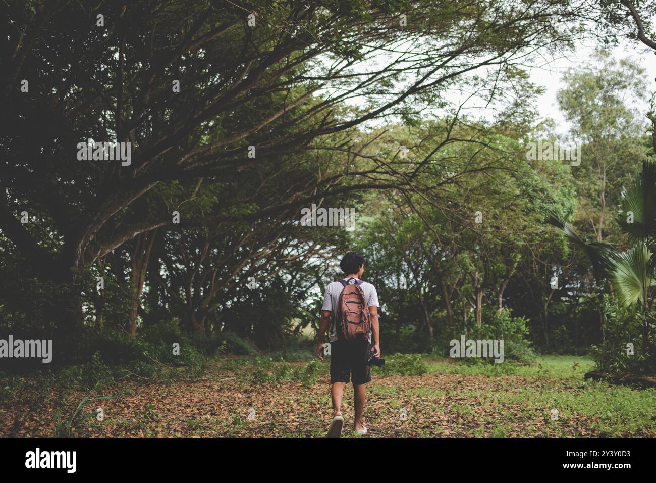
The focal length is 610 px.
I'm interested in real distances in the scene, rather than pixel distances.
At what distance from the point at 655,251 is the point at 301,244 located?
1610cm

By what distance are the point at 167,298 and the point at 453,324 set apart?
1089cm

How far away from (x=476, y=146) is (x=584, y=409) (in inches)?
380

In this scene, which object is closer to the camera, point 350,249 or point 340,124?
point 340,124

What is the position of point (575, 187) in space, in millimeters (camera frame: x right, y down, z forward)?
(10084, -2189, 24797)

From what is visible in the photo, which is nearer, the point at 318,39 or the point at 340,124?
the point at 318,39

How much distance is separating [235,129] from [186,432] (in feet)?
39.4

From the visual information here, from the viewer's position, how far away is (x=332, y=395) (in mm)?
6109

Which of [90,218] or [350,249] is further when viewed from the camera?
[350,249]

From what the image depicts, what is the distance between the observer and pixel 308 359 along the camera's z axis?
2203 cm

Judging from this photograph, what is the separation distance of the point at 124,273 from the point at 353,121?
11720 millimetres

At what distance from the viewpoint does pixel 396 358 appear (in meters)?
15.7

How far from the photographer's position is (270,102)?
56.3 feet

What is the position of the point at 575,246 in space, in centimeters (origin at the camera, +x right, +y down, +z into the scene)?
(904, 19, 2228)

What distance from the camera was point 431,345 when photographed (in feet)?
75.0

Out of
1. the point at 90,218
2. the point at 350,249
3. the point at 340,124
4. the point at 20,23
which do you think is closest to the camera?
the point at 20,23

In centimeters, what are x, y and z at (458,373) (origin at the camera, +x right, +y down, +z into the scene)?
(331, 335, 1544)

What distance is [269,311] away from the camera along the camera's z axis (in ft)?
81.1

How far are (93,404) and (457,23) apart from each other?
31.5 feet

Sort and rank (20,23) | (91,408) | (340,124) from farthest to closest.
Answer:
(340,124)
(20,23)
(91,408)

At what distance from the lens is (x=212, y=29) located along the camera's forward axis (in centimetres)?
1227

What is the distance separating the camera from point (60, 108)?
12477mm
